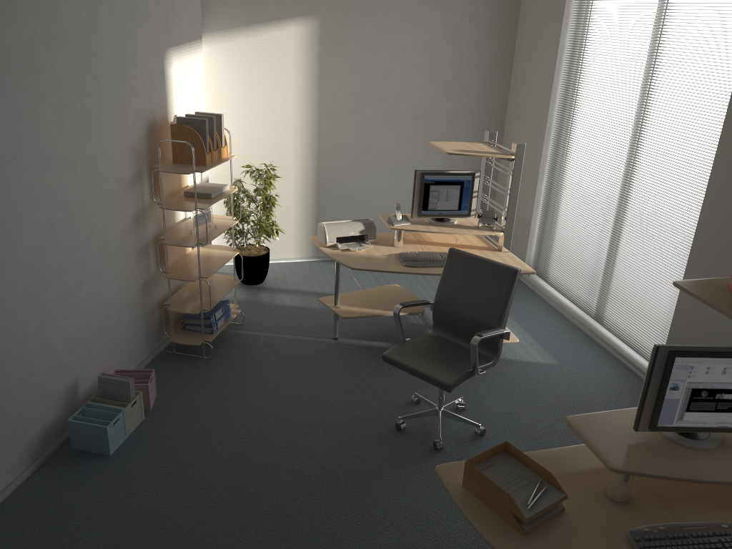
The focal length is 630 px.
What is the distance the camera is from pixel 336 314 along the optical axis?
4880 mm

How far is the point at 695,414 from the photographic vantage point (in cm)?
243

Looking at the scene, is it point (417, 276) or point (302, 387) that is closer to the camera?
point (302, 387)

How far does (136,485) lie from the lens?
337 centimetres

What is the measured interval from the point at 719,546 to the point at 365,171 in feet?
15.6

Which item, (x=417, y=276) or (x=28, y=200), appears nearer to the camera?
(x=28, y=200)

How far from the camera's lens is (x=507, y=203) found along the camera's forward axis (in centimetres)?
475

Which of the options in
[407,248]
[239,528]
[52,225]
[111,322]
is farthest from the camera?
[407,248]

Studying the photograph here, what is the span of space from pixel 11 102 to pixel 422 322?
3404mm

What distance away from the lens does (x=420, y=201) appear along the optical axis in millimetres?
4833

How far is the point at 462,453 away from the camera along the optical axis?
375 centimetres

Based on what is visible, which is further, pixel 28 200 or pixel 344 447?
pixel 344 447

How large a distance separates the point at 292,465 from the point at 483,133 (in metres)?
4.18

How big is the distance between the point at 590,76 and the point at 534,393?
2659 millimetres

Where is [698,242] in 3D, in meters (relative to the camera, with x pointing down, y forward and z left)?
(-0.21, 4.09, -2.14)

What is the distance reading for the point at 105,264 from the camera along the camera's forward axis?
389 cm

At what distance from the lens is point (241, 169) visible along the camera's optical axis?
19.7 ft

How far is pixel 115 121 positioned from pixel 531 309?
147 inches

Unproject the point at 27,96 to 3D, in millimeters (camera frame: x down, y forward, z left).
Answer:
(-867, 3080, 1645)

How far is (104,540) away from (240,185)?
3.07 metres

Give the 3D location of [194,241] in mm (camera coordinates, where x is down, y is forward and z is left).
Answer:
(-222, 4322, 1172)

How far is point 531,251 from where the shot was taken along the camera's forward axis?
623 cm

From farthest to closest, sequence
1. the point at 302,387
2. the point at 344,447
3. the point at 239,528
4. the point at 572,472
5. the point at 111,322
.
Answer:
the point at 302,387 → the point at 111,322 → the point at 344,447 → the point at 239,528 → the point at 572,472
